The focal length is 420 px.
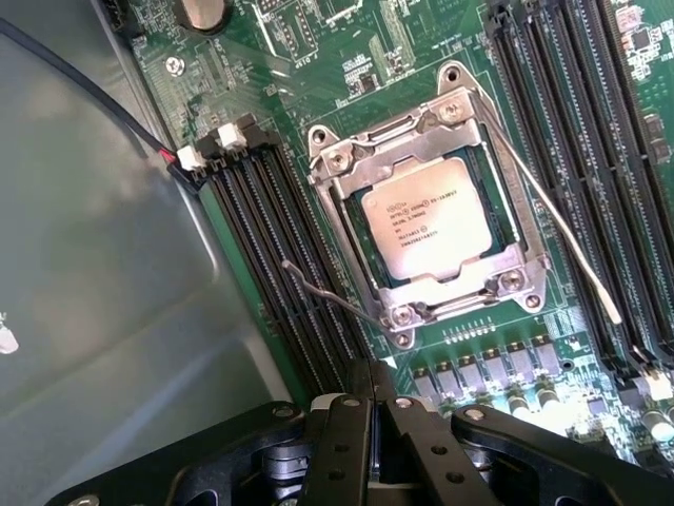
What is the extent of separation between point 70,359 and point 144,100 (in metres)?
0.12

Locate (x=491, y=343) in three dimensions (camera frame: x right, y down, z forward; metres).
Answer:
(0.066, 0.036, 0.176)

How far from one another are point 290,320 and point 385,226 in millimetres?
65

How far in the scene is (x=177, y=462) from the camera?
0.08 meters

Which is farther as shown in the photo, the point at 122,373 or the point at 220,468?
the point at 122,373

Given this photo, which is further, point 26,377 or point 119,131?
point 119,131

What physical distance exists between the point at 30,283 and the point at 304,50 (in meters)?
0.12

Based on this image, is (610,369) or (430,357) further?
(430,357)

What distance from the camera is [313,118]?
0.17 m

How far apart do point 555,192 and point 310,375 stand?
0.13m

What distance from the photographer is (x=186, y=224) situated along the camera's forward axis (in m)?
0.18

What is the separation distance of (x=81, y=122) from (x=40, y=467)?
0.355ft

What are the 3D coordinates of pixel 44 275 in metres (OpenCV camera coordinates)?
(-0.079, 0.005, 0.111)

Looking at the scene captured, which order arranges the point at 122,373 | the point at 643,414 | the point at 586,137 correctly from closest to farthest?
1. the point at 122,373
2. the point at 586,137
3. the point at 643,414

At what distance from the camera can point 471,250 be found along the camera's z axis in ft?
0.53

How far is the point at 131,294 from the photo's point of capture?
137mm

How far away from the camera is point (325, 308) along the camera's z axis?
0.608 feet

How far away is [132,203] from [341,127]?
8.6cm

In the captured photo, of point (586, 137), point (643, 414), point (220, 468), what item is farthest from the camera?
point (643, 414)

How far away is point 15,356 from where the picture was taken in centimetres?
9.8

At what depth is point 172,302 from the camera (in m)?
0.15

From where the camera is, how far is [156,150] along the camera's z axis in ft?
0.57

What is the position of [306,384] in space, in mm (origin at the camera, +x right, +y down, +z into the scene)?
(-14, 61, 199)
